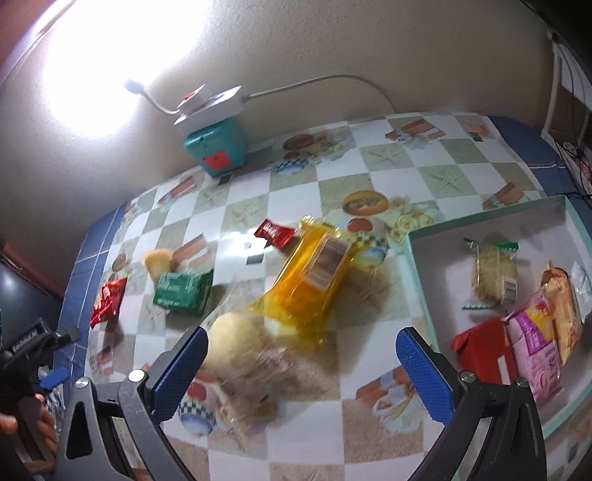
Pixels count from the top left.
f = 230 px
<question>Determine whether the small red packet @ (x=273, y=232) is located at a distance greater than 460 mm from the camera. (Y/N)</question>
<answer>N</answer>
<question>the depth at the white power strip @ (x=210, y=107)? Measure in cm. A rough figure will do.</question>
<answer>25 cm</answer>
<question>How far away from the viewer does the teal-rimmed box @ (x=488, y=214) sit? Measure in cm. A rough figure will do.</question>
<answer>17 cm</answer>
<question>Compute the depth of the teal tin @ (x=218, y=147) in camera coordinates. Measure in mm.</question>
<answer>300 mm</answer>
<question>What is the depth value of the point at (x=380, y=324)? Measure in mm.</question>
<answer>179 mm</answer>
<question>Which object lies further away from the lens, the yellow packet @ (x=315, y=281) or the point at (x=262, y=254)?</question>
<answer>the point at (x=262, y=254)</answer>
